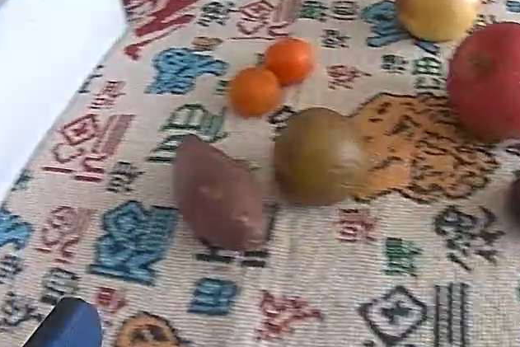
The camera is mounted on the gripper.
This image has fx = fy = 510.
Q1. Which direction, left or right from the camera's perspective, does the red apple travel if someone pushes it directly away from the green-brown fruit at (323, 158)?
A1. right

Q2. Where would the red apple land, top or bottom, once the image is given a quarter-turn clockwise?
A2. bottom

Q3. In the camera view, does sliding the green-brown fruit at (323, 158) away from the sweet potato mean moving it right or left?
A3. right

Q4. If a banner gradually covered the image from the top down, which of the sweet potato or the red apple would be hidden first?
A4. the red apple

